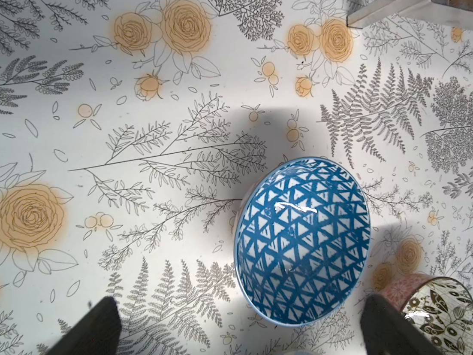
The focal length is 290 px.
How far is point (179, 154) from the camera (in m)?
0.234
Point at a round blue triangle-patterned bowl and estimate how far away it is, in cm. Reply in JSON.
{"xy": [303, 241], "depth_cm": 26.2}
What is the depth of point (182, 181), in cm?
23.6
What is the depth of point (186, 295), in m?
0.241
